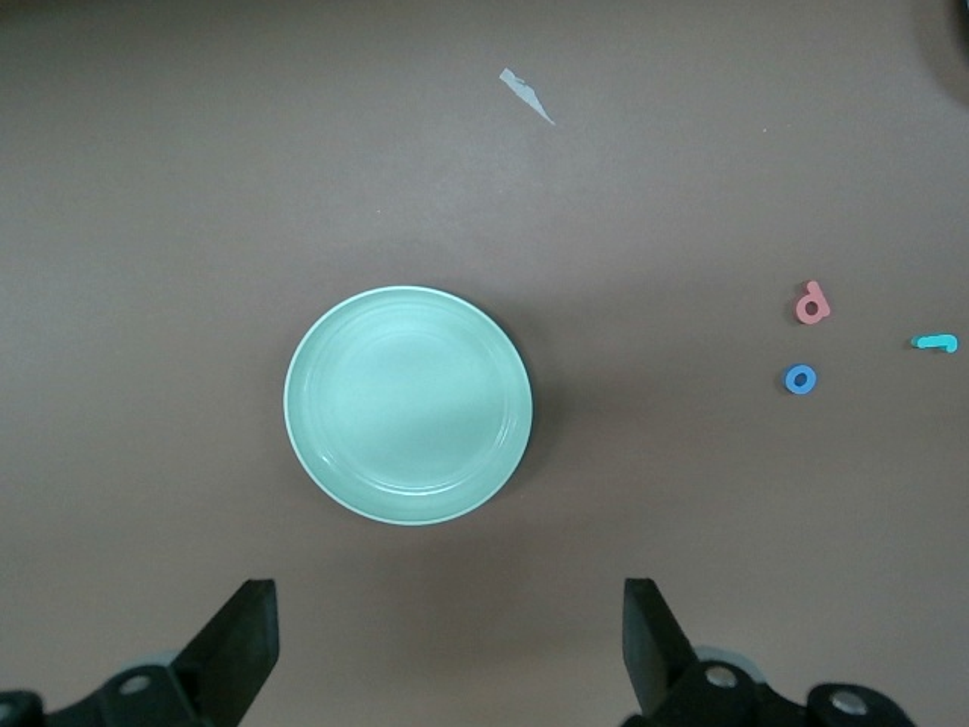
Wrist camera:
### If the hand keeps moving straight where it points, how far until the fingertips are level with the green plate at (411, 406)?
32.6 centimetres

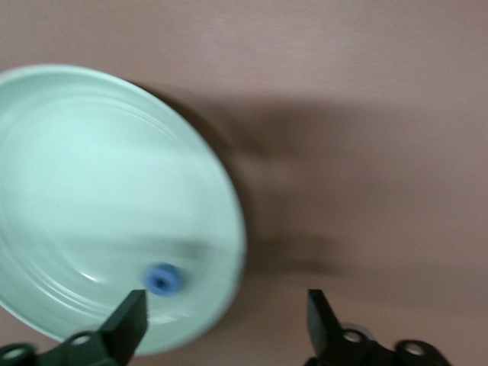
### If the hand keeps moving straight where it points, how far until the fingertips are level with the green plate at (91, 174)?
3.8 centimetres

